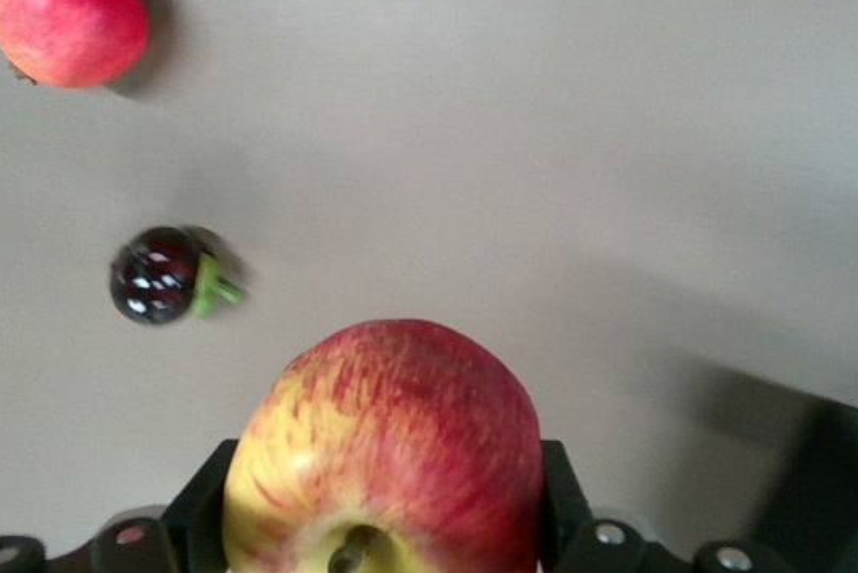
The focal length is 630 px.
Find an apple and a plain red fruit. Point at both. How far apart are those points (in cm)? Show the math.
Apple: at (383, 488), depth ≈ 12.1 cm
Plain red fruit: at (63, 12), depth ≈ 31.6 cm
Offset across the image ≈ 24.4 cm
Depth offset = 31.6 − 12.1 = 19.5 cm
Distance = √(offset across the image² + depth offset²) = √(24.4² + 19.5²) = 31.2 cm
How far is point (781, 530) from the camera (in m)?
0.34
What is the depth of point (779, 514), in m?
0.35
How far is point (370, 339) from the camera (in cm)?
14.4
